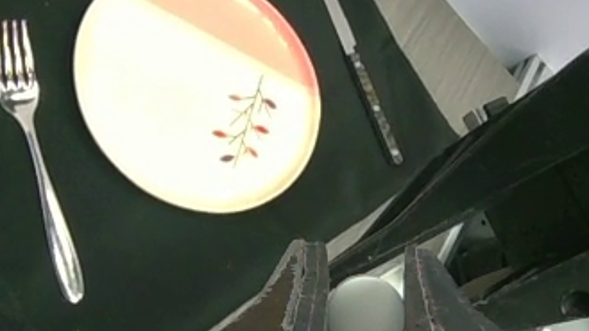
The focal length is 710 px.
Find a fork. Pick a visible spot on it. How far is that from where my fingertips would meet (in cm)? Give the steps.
Where the fingertips would meet: pixel (365, 251), depth: about 14.9 cm
Fork: pixel (15, 76), depth: about 48.1 cm
Ahead = object depth - fingertip depth = 48.1 - 14.9 = 33.2 cm
Right of the fingertips: about -24.9 cm
Down from the fingertips: about -7.9 cm
Distance = sqrt(ahead^2 + right^2 + down^2) = sqrt(33.2^2 + (-24.9)^2 + (-7.9)^2) = 42.2 cm
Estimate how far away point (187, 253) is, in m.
0.523
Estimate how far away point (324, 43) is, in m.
0.659
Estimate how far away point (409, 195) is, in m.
0.256
